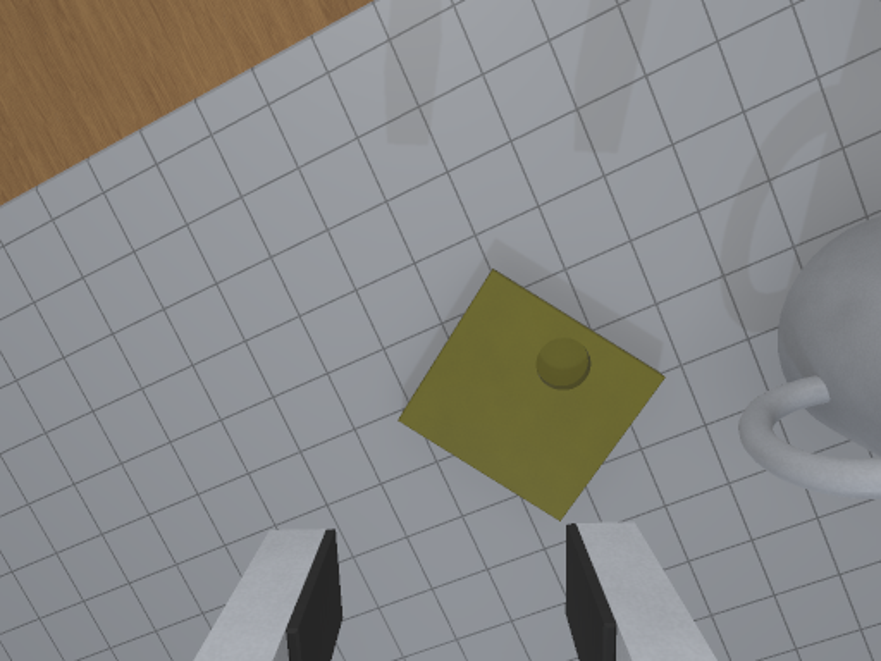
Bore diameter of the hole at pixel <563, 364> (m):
0.02 meters
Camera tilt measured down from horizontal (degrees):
79 degrees
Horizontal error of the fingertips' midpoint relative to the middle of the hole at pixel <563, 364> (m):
0.05 meters
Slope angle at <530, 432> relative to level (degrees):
0 degrees
